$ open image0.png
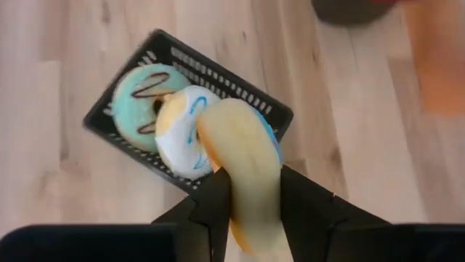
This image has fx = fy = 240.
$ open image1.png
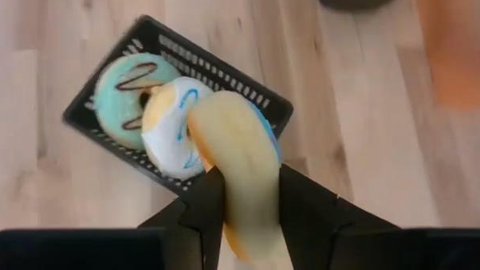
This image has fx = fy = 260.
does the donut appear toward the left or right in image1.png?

left

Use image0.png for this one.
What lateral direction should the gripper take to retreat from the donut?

right

